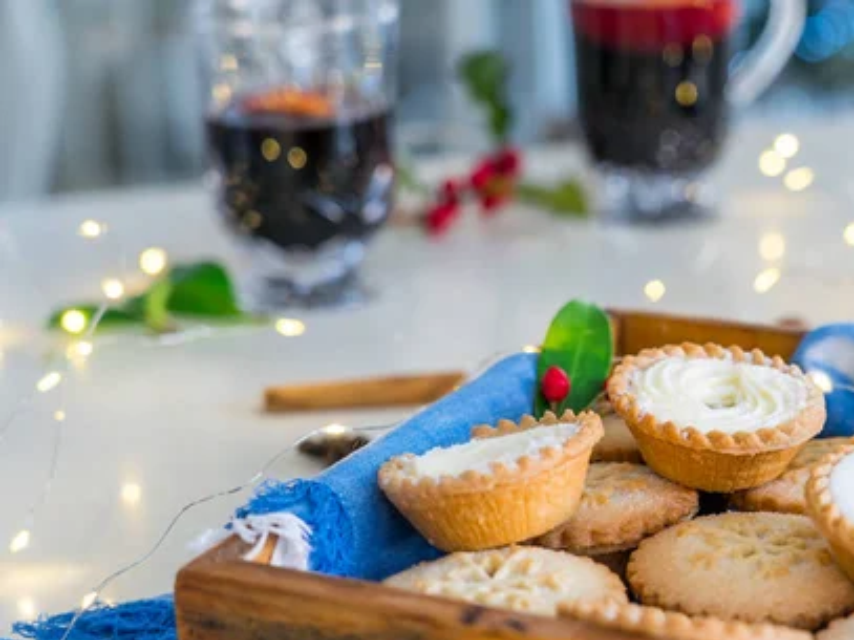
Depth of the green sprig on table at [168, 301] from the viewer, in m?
1.02 meters

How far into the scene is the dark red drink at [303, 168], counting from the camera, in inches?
40 inches

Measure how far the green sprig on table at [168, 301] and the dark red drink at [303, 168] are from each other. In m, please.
0.08 meters

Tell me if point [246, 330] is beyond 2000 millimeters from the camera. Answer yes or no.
no

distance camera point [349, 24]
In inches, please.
40 inches

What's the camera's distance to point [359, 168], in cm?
102 centimeters

